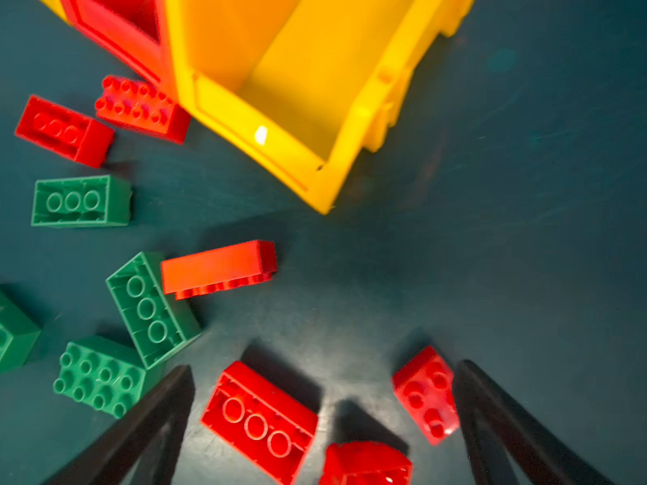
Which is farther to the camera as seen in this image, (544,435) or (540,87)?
(540,87)

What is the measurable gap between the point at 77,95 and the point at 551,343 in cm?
39.1

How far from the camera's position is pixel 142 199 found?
0.206 m

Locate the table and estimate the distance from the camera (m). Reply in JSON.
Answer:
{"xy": [512, 210], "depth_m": 0.175}

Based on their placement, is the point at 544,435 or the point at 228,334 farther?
the point at 228,334

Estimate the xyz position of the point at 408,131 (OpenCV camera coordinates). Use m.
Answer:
(0.057, -0.071, 0.184)

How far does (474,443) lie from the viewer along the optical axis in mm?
87

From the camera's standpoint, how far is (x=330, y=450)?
16.6cm

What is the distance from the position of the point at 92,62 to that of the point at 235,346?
10.08 inches

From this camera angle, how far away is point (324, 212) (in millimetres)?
164

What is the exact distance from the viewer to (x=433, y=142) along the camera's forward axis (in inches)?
7.17

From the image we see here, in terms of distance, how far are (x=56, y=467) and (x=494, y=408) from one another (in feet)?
0.975

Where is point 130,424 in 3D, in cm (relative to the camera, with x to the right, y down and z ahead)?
(-5.1, 4.5, 7.2)

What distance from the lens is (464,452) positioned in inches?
6.80

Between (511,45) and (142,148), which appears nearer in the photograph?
(511,45)

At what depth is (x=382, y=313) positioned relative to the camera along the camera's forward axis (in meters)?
0.181

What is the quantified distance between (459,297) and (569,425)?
0.086m

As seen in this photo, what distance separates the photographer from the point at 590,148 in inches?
6.77
